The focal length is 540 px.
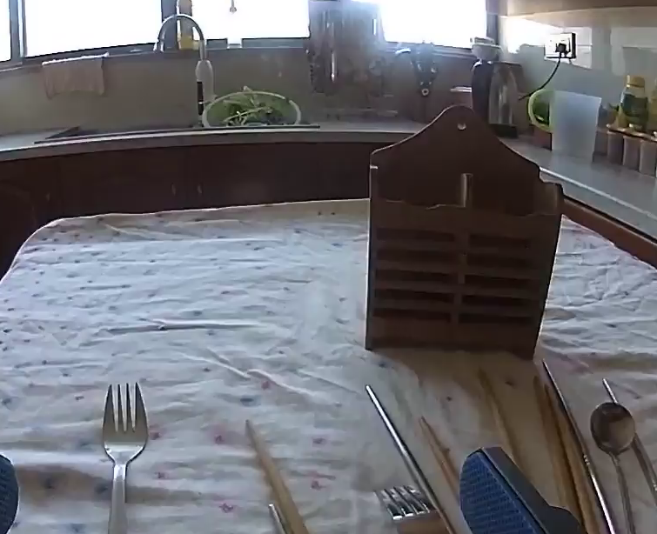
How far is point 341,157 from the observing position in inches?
56.88

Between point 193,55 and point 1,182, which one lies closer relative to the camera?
point 1,182

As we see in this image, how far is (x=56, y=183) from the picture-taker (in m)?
1.317

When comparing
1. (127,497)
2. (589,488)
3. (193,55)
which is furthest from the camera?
(193,55)

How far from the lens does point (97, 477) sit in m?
0.257

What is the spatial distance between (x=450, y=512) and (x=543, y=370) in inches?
7.20

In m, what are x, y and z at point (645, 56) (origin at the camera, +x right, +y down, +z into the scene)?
(0.927, -0.596, 1.257)

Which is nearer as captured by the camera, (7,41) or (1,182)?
(1,182)

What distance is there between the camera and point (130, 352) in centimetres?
38.8

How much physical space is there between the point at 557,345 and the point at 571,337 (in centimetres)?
2.7

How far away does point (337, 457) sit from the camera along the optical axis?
0.964 feet

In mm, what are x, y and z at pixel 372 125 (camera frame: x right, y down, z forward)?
(135, -414, 1546)

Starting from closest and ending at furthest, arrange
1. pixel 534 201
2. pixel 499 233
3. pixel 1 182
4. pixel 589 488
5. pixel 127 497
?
pixel 127 497 → pixel 589 488 → pixel 499 233 → pixel 534 201 → pixel 1 182

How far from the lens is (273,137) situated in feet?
4.545

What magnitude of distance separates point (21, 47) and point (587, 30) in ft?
6.903

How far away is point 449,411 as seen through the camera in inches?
13.44

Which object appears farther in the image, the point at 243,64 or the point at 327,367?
the point at 243,64

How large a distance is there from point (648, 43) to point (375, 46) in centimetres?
90.6

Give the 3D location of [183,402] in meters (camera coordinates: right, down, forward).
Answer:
(-0.093, 0.088, 0.332)

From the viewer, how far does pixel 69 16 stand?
1812mm

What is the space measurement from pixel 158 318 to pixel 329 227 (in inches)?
12.03

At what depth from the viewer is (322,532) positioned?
0.786 ft

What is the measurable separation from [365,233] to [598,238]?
0.353m
